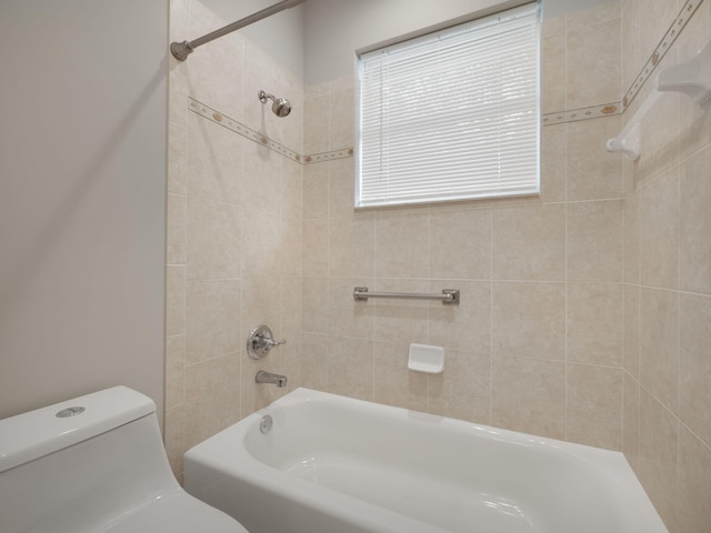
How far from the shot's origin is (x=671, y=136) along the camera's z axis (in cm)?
89

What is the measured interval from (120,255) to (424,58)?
1.66m

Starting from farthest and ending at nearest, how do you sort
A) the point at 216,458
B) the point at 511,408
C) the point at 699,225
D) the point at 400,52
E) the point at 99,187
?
the point at 400,52 > the point at 511,408 > the point at 216,458 > the point at 99,187 > the point at 699,225

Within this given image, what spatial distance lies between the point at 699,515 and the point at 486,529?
2.49 ft

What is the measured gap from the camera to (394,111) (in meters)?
1.77

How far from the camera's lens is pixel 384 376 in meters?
1.74

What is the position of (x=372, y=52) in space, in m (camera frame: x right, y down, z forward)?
(0.10, -1.19, 1.82)

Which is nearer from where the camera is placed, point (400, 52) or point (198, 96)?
point (198, 96)

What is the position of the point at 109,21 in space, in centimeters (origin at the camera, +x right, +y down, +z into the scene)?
(-78, -78, 103)

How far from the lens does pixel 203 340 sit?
4.43 feet

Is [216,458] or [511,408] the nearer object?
[216,458]

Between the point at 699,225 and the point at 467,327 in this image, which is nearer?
the point at 699,225

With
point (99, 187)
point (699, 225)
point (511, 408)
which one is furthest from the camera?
point (511, 408)

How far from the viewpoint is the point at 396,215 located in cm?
173

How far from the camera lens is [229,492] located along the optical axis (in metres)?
1.13

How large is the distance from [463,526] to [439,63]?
2.10m

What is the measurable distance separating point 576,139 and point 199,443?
6.56 ft

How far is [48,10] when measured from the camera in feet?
2.94

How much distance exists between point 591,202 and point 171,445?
1909 mm

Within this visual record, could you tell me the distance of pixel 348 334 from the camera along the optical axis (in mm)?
1835

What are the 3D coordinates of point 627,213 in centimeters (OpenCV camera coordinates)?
(106, -21, 127)

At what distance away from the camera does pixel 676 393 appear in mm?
852

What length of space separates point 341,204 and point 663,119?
1.33 metres
